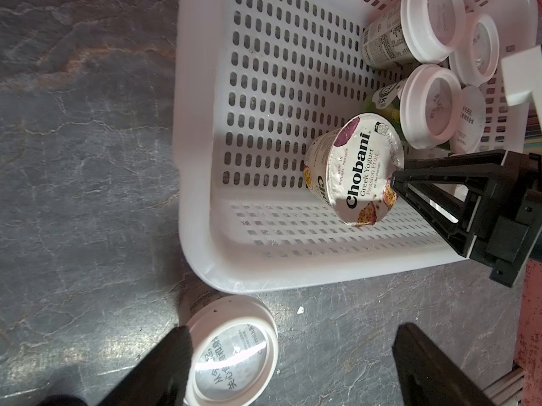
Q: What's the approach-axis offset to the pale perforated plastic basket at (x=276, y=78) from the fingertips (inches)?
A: ~8.0 inches.
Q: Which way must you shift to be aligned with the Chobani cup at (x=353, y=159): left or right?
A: Right.
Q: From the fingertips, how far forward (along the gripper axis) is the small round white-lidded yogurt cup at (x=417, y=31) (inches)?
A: ~7.9 inches.
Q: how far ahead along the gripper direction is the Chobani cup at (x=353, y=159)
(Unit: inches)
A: ~6.1 inches.
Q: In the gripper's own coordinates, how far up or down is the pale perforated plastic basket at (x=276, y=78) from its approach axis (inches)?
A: Up by 2.3 inches.
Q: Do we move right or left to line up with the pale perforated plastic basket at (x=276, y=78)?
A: Left.
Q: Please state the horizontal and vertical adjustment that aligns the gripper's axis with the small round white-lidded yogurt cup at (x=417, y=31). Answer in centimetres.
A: Right by 10.7 centimetres and up by 9.4 centimetres.
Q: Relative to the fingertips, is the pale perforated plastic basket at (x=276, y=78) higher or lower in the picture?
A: Higher.
